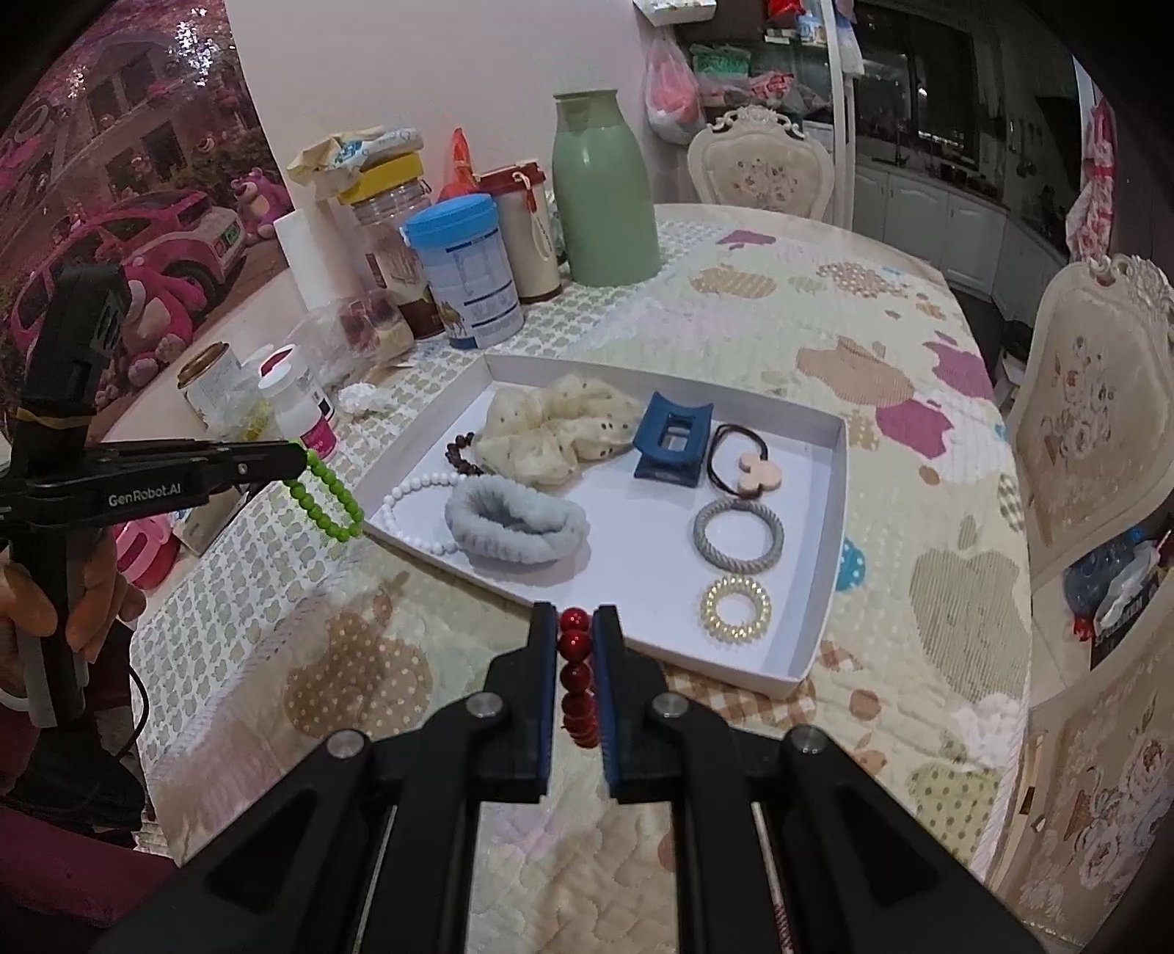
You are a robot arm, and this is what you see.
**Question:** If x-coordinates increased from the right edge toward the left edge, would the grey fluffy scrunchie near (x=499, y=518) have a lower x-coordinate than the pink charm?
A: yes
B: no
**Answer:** B

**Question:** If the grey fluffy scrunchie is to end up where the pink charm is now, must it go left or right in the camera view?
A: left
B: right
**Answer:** B

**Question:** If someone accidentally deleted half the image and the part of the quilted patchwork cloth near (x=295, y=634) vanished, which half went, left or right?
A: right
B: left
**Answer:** B

